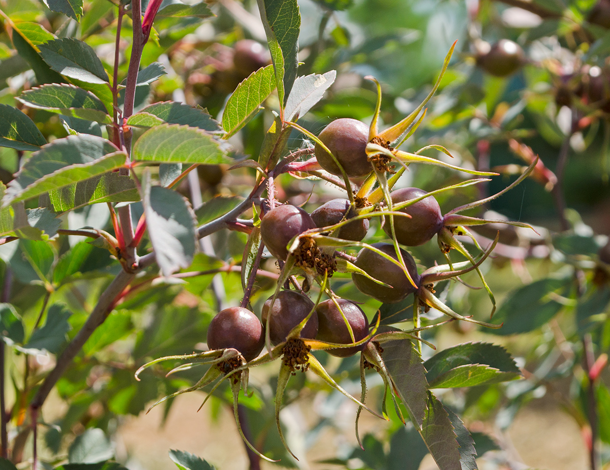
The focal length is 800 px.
sensor-to-green leaf at (169, 226) distance:
144 millimetres
sensor-to-glossy red-brown fruit at (385, 274) distance:
174 millimetres
sensor-to-cluster of rose hips at (324, 257) distance:
163 millimetres
grip width for the glossy red-brown fruit at (385, 274):
12 millimetres
